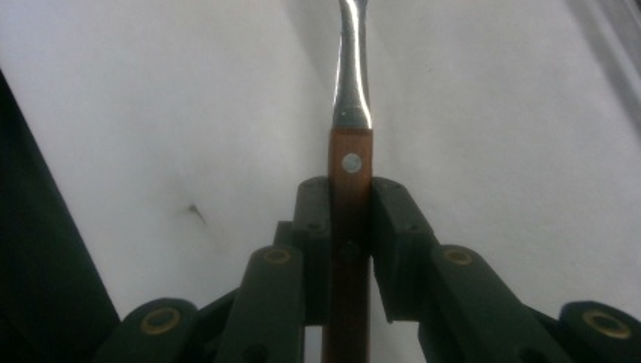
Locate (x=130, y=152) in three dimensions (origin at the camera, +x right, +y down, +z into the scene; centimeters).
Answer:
(-7.7, -1.3, 13.4)

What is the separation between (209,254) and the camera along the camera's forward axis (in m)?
0.13

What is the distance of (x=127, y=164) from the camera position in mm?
134

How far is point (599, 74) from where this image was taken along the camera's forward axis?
13.4 cm

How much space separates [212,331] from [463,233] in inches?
4.17

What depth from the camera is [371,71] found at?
0.14 meters

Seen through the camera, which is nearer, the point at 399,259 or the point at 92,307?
the point at 399,259

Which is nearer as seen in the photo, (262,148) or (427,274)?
(427,274)

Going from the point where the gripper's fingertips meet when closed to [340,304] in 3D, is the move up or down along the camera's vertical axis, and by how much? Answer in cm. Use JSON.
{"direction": "down", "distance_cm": 2.6}

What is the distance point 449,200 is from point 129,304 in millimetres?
136

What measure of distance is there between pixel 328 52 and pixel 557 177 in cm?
10.7

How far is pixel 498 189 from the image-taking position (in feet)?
0.43

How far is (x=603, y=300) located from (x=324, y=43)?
15.3 cm

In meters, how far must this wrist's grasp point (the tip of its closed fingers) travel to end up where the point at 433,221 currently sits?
0.04

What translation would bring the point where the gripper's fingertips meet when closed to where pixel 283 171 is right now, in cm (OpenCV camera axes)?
(-2.4, -1.3, 2.1)

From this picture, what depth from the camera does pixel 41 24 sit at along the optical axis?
0.446 feet

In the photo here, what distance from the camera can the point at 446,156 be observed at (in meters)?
0.13

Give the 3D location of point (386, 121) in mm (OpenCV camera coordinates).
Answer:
(27, -25, 134)

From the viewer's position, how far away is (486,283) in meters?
0.06

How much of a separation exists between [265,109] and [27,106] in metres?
0.10

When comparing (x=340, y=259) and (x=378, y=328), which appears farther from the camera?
(x=378, y=328)

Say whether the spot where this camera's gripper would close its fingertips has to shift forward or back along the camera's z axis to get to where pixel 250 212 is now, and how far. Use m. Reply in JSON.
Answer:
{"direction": "forward", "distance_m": 0.021}

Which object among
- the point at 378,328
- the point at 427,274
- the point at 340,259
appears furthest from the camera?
the point at 378,328

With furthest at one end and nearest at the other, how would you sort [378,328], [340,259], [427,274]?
[378,328]
[340,259]
[427,274]

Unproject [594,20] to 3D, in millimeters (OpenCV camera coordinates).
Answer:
(114, -67, 135)

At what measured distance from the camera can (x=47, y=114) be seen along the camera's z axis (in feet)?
0.44

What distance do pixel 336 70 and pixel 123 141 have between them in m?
0.09
